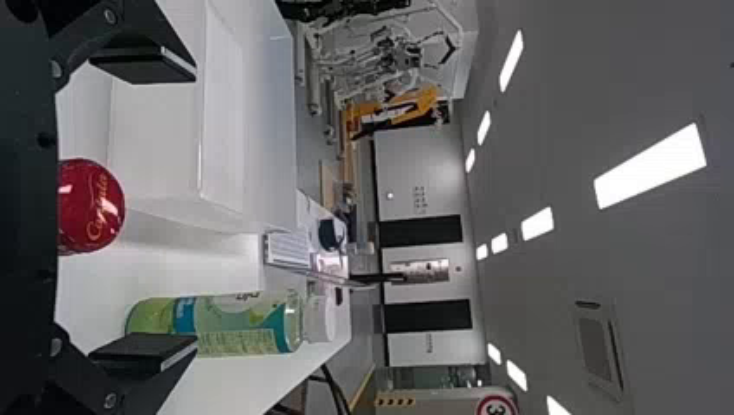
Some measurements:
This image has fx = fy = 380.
What's the camera's distance to the spot at pixel [411, 47] in feet? Return JSON. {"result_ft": 12.7}
depth from camera for the spot at pixel [283, 350]
Report lengths in feet. Return JSON. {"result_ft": 1.0}
I want to know how far the spot at pixel [676, 139] is from the spot at pixel [411, 47]. Report lengths in feet. Return JSON. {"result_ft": 8.0}
